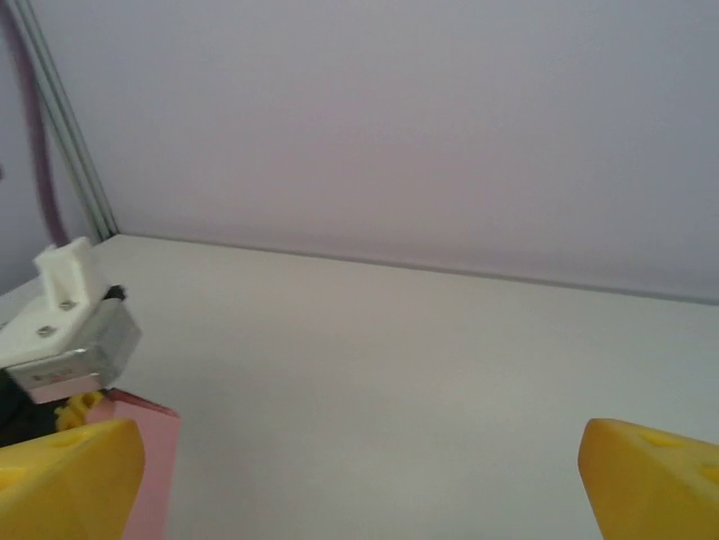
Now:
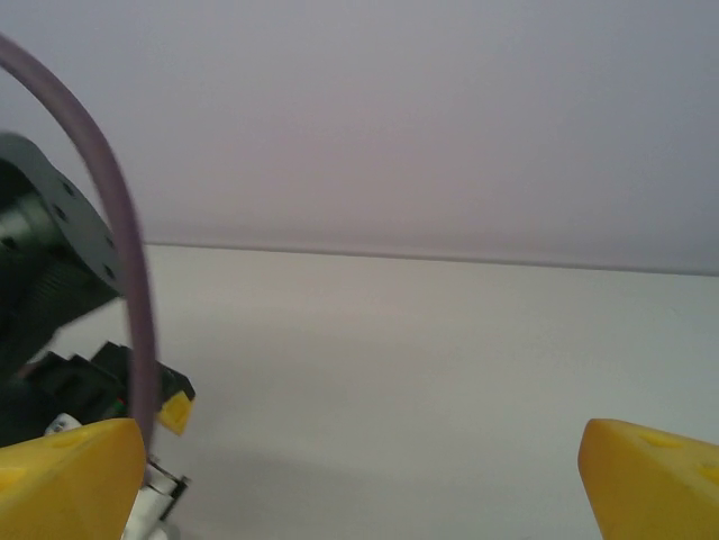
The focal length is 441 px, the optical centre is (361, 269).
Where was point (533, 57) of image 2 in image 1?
[640, 75]
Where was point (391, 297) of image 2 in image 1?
[467, 322]
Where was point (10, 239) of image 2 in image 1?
moved
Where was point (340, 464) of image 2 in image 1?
[414, 499]
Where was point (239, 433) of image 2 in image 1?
[310, 454]
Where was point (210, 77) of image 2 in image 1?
[296, 90]
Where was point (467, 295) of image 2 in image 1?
[550, 326]
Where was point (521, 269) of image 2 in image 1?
[610, 301]
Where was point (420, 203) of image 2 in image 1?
[500, 223]
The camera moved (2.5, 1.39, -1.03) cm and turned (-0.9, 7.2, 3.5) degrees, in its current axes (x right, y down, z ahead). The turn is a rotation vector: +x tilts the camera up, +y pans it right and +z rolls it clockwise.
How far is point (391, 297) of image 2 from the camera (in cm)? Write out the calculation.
Same point in image 1: (467, 322)
Lens distortion: small
Without the rotation = (467, 322) rotated by (0.9, -7.2, -3.5) degrees = (412, 309)
Parallax in x = 412 - 391 = 21 px
Pixels from centre = 412 - 361 = 51 px
Depth = (focal length * move right - pixels from centre * move ahead) / parallax = (441 * 2.5 - 51 * (-1.03)) / 21 = (1102.5 - (-52.53)) / 21 = 1155.03 / 21 = 55.0 cm
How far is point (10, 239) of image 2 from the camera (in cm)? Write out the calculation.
Same point in image 1: it moved, so can't triangulate
Estimated depth: about 14.8 cm
